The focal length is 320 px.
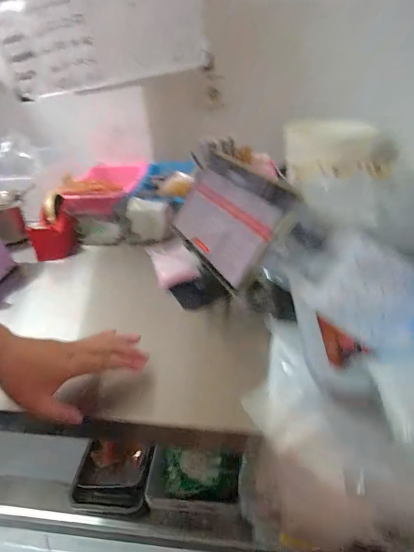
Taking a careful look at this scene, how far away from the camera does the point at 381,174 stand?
2.348 feet

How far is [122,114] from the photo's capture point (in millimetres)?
988

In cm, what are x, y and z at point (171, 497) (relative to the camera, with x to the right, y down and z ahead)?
(-8.4, 51.6, 73.3)

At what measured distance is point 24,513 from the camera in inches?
33.36

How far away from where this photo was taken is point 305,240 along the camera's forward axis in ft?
1.34

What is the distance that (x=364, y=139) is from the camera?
0.75m

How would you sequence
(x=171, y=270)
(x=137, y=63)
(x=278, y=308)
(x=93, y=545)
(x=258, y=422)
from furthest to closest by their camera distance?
1. (x=137, y=63)
2. (x=93, y=545)
3. (x=171, y=270)
4. (x=278, y=308)
5. (x=258, y=422)

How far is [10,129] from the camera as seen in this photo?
1.15 m

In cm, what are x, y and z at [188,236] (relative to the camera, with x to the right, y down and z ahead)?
(-3.5, -7.3, 58.4)

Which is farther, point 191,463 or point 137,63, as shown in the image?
point 137,63

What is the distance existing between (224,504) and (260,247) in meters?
0.61

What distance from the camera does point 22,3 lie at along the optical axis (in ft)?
2.76

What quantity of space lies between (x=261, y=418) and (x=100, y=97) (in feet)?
3.27

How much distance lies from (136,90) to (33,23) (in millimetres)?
322

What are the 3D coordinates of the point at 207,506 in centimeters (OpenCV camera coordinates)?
(0.2, 52.1, 71.4)

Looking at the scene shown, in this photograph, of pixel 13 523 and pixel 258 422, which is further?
pixel 13 523

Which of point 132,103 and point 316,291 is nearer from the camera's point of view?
point 316,291

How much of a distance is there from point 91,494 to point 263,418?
733 millimetres

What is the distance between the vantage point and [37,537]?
3.117 ft

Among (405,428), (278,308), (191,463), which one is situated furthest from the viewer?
(191,463)

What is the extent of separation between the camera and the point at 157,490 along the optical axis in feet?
2.45

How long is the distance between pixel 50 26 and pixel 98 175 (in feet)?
1.38

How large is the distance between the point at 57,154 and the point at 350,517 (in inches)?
50.10
